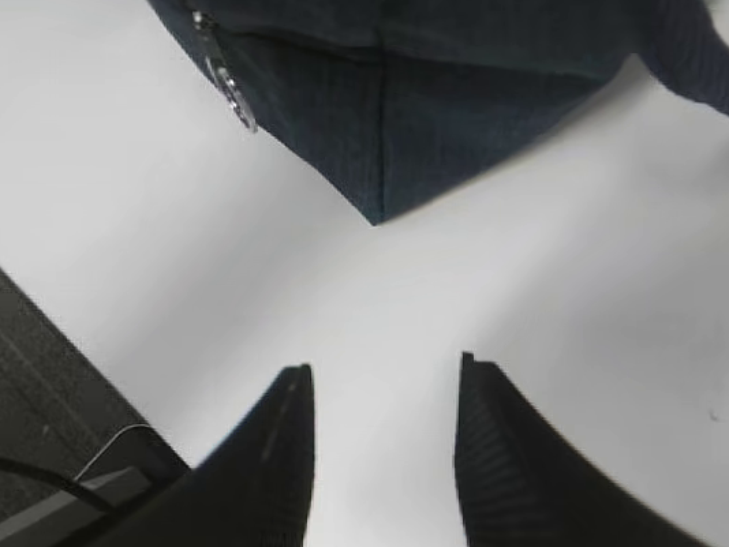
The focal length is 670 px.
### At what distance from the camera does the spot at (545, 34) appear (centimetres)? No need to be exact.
~16 centimetres

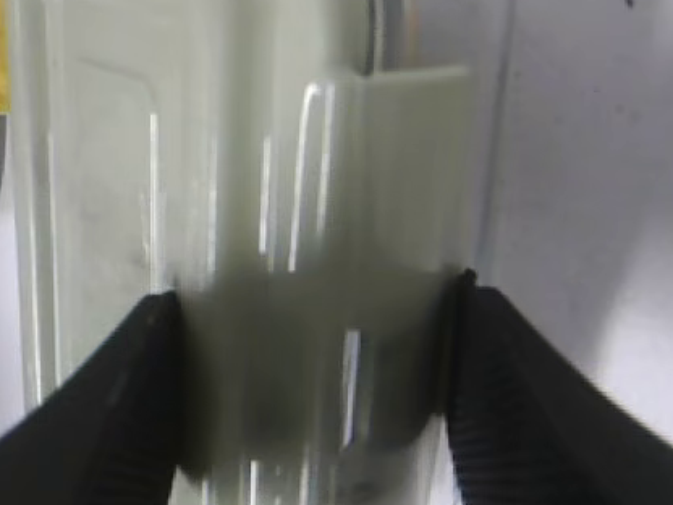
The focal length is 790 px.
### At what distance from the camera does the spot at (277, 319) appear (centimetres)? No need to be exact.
~11 centimetres

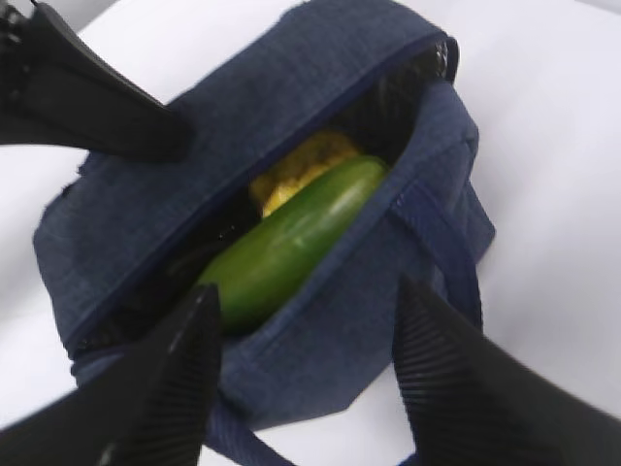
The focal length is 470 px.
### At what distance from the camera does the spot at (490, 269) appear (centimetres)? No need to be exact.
~33 centimetres

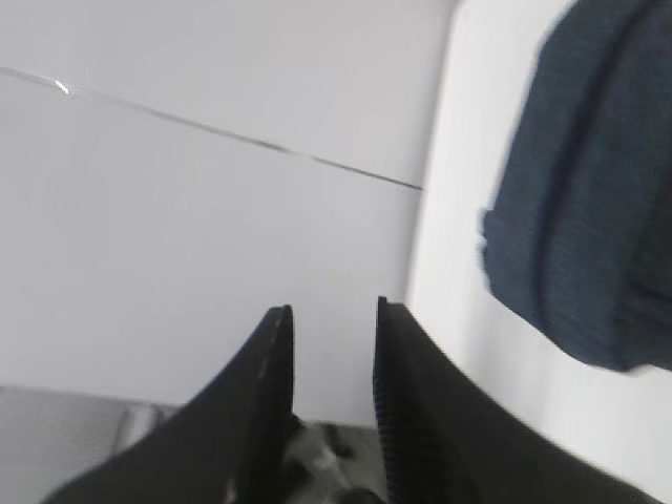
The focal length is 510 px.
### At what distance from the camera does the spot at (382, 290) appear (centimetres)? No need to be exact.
~89 centimetres

